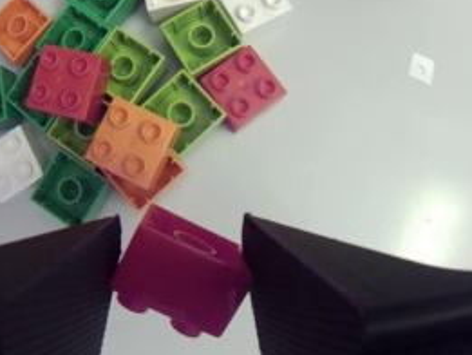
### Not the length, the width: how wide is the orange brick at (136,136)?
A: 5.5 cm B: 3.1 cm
B: 3.1 cm

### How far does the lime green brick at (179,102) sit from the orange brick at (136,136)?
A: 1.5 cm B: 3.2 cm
B: 3.2 cm

